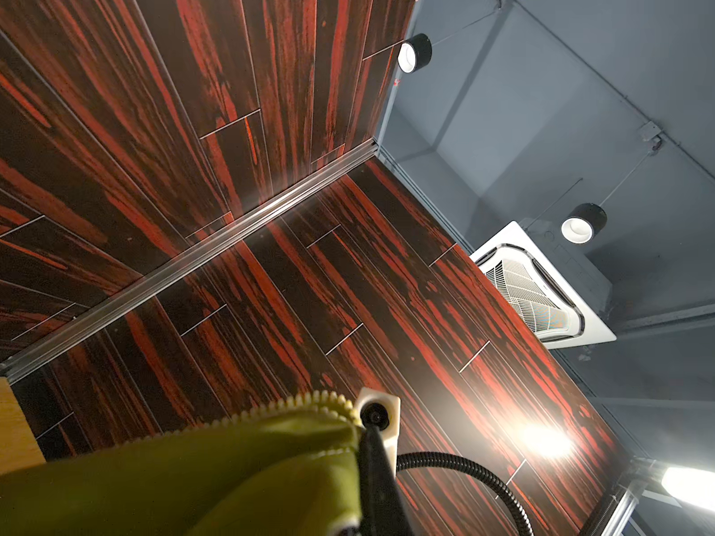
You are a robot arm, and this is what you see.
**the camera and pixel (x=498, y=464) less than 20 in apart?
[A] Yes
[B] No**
[B]

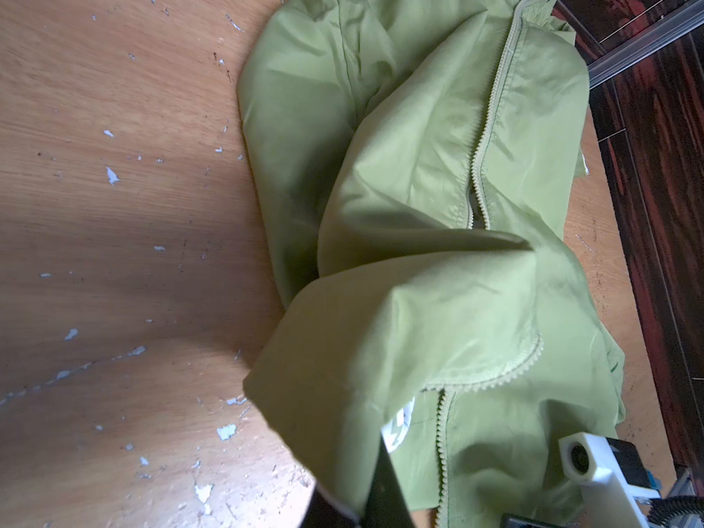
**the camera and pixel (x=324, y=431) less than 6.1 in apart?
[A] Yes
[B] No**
[A]

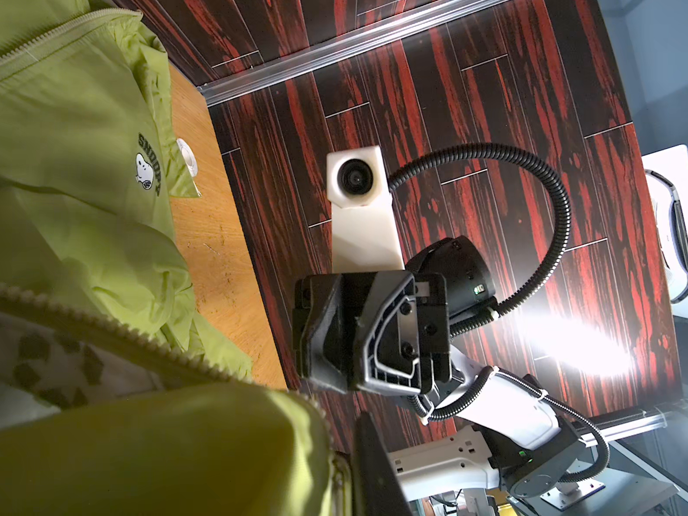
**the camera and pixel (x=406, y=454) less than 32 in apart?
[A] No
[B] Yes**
[B]

